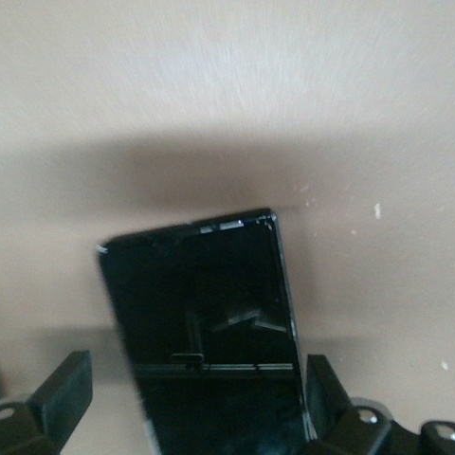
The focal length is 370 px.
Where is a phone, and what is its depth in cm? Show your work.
Location: (200, 293)
Endpoints: (128, 357), (293, 329)
Size in pixels = √((293 - 128)² + (357 - 329)²) = 167 px
True size ≈ 7.3 cm
Depth = focal length · true size / size in pixels = 370 · 7.3 / 167 = 16.2 cm
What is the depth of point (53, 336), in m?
0.166
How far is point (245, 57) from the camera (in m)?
0.132
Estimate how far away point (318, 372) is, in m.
0.131
